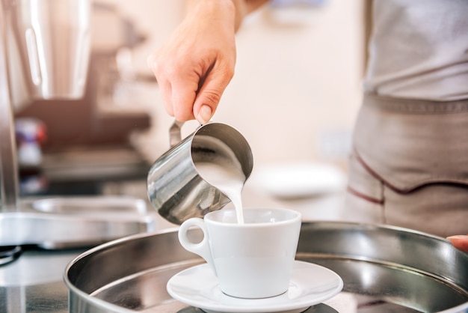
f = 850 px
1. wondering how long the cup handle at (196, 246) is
5.2cm
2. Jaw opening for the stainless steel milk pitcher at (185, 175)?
7.3cm
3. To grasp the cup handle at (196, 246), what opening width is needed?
2.3cm
